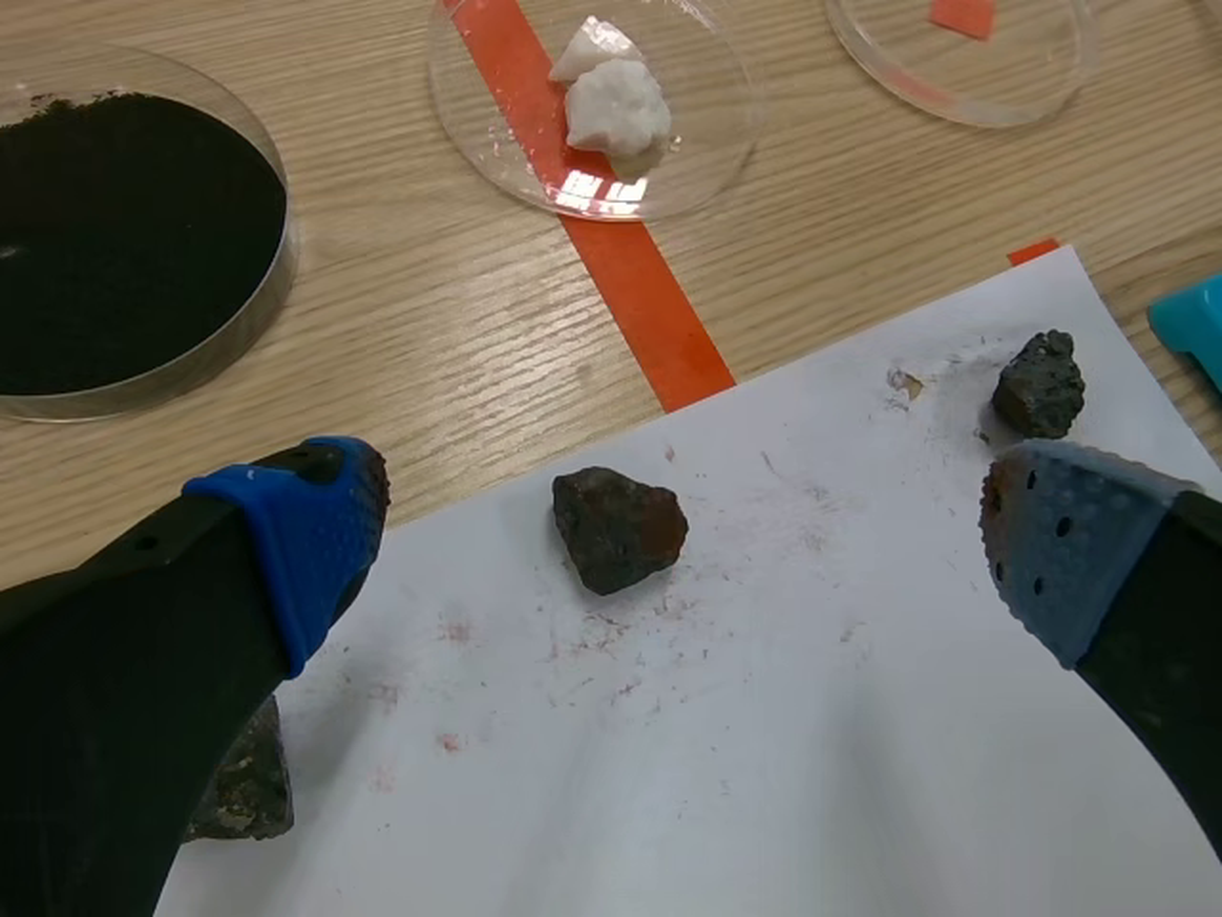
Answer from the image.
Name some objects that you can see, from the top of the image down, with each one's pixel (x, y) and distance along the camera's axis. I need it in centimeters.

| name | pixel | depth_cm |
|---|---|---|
| white rock | [594, 42] | 19.5 |
| clear petri dish | [1035, 56] | 24.3 |
| clear petri dish | [33, 77] | 17.6 |
| clear petri dish | [493, 98] | 19.9 |
| white rock | [617, 107] | 18.9 |
| petri dish with black powder | [147, 241] | 16.5 |
| orange tape strip | [669, 341] | 18.3 |
| dark brown rock | [1041, 392] | 17.6 |
| dark brown rock | [617, 530] | 14.8 |
| white paper sheet | [831, 705] | 15.9 |
| dark brown rock | [249, 795] | 12.1 |

